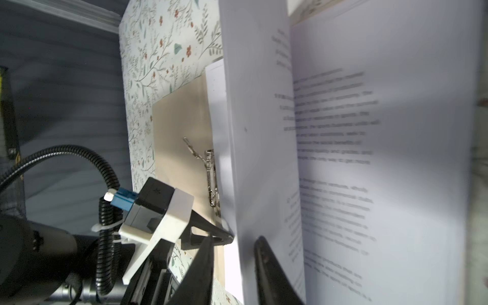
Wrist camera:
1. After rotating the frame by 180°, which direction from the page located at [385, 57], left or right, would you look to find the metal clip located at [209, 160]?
right
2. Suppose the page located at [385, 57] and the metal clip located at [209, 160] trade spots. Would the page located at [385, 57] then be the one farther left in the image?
yes
